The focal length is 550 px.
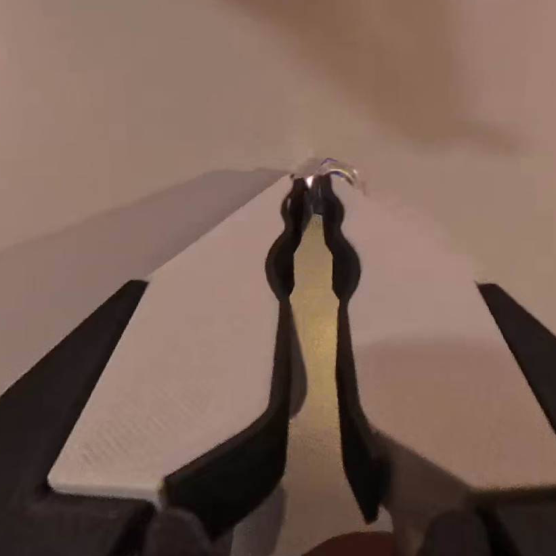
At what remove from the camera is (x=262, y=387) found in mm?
78

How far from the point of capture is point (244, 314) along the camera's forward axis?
90 mm

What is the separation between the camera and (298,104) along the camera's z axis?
6.14 inches

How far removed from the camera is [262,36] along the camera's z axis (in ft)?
0.499

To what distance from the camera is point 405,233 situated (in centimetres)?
10.7

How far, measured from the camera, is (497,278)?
0.175m

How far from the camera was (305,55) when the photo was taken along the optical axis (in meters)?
0.155
